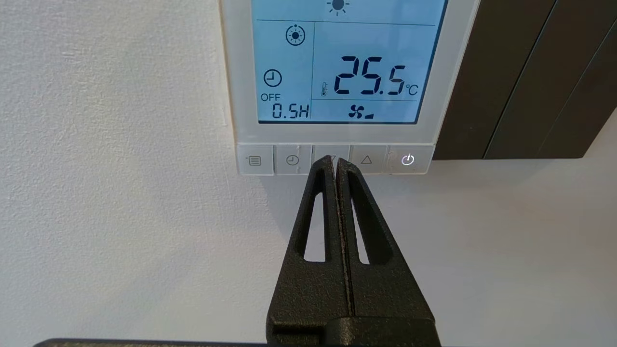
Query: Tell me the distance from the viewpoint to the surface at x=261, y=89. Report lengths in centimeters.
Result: 10.8 centimeters.
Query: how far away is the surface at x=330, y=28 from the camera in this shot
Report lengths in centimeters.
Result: 9.6 centimeters.
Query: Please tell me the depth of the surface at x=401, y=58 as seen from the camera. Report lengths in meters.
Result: 0.103 meters.
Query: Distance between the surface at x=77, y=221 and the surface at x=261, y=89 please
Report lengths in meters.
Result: 0.127 meters.
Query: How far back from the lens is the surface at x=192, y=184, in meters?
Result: 0.153 meters.
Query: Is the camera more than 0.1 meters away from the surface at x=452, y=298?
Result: Yes.
